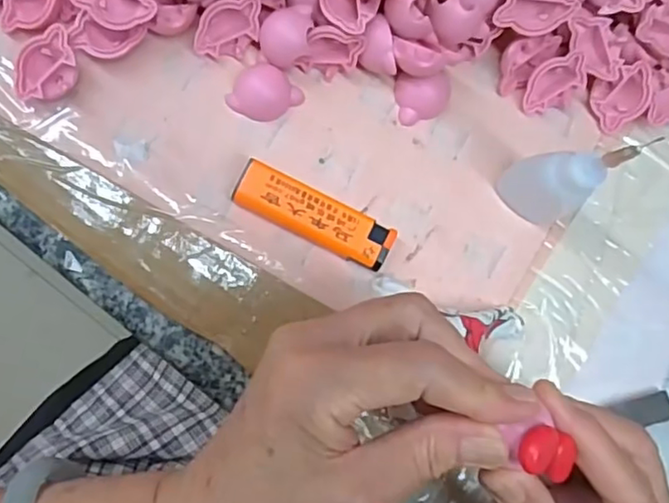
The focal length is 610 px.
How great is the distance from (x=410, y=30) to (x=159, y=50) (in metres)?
0.13

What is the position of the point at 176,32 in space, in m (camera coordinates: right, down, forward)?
(-0.077, -0.107, 0.294)

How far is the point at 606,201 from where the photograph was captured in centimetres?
33.4

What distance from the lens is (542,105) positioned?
330mm

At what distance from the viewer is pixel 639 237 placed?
1.090 ft

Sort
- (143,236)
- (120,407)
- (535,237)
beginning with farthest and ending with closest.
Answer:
(120,407), (535,237), (143,236)

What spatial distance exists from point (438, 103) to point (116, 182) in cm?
17.0

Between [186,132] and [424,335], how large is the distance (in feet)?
0.52

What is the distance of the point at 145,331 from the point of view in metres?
0.30

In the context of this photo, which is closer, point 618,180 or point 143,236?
point 143,236

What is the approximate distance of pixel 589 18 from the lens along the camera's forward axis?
0.32m

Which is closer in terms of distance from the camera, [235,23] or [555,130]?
[235,23]

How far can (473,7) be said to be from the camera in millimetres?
296

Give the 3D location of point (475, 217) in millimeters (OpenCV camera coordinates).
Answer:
(73, -18, 321)

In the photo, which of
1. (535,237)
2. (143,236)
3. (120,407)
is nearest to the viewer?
(143,236)

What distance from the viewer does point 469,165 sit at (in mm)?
324

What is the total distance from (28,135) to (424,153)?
7.86 inches

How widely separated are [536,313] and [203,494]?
0.19 meters

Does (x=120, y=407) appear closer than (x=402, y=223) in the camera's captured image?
No

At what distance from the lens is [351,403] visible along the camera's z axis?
197 millimetres

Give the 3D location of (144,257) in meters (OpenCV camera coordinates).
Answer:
(-0.092, 0.003, 0.293)

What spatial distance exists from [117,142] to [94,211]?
0.04m

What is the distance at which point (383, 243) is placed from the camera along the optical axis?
301 mm
